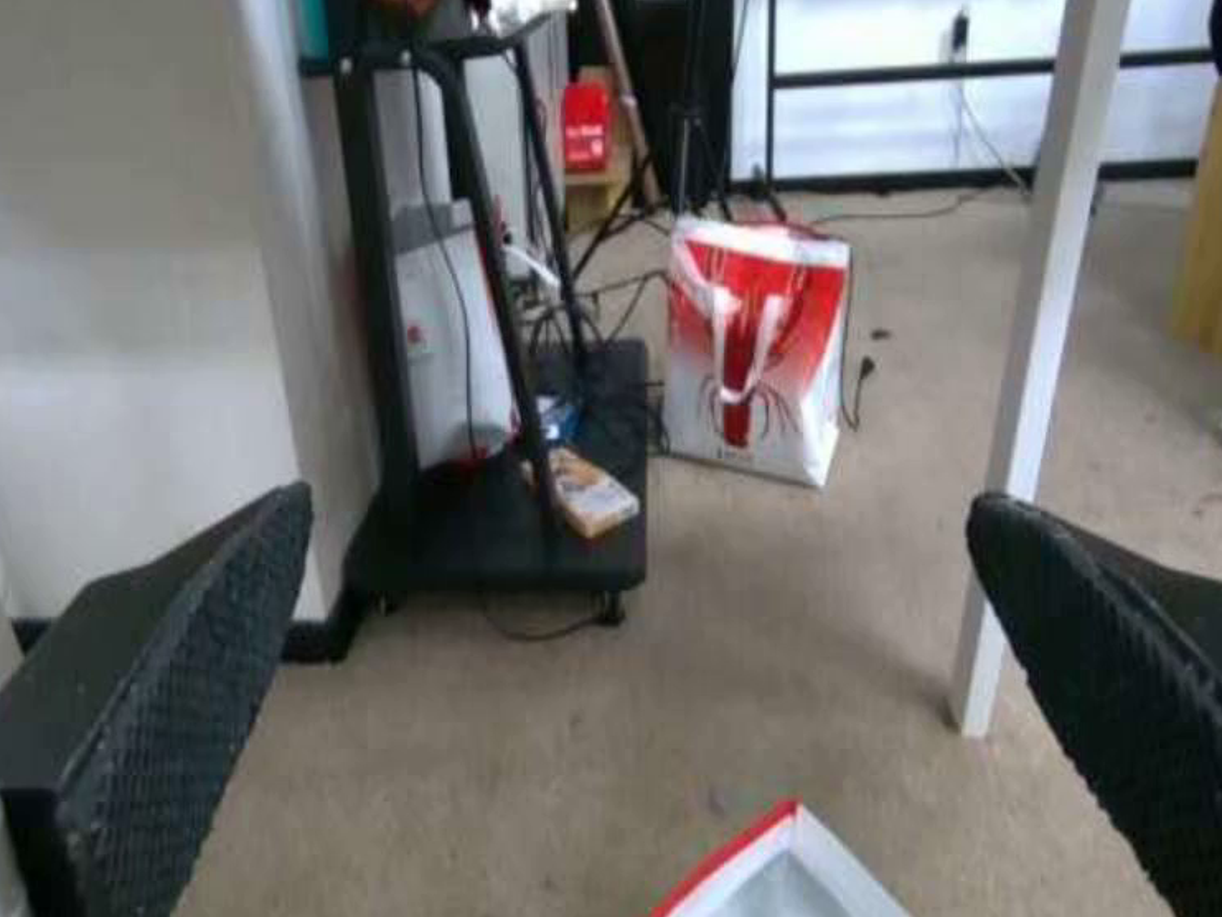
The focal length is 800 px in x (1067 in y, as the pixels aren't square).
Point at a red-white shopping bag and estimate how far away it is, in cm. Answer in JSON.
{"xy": [756, 287], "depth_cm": 122.6}
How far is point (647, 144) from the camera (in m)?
2.652
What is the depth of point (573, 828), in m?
0.822
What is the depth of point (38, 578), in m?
1.039
